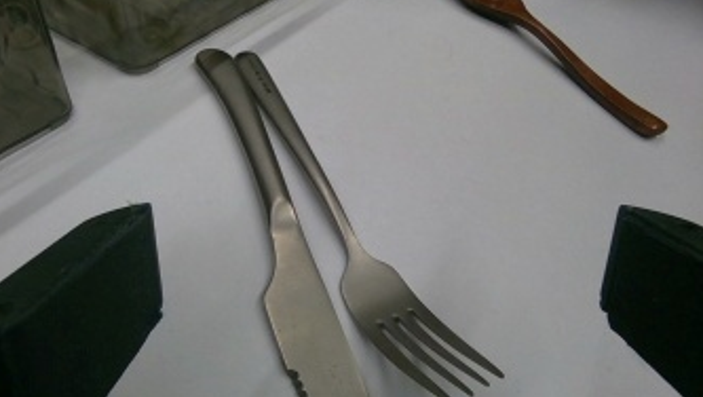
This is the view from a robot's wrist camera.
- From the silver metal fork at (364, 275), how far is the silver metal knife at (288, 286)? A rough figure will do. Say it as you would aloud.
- one inch
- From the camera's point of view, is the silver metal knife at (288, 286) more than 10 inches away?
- no
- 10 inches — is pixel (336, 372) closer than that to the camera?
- yes
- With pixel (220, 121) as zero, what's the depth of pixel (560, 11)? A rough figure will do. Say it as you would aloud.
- five inches
